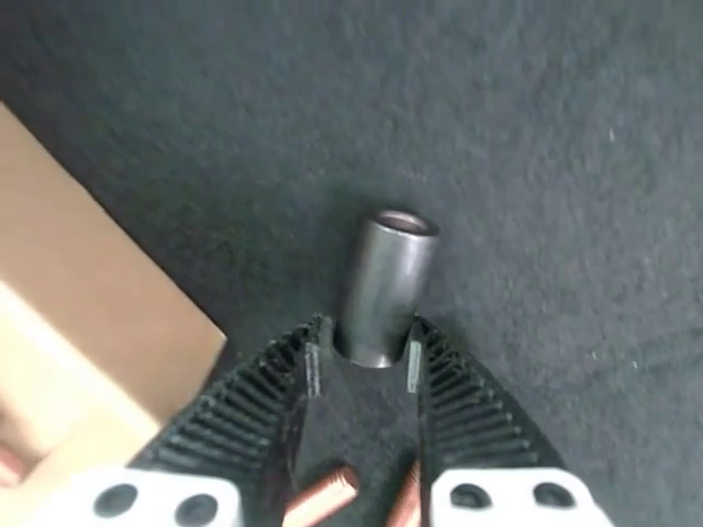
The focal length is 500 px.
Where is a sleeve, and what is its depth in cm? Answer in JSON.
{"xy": [386, 275], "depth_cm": 12.2}
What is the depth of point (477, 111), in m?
0.126
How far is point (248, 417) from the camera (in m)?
0.098
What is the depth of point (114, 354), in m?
0.120
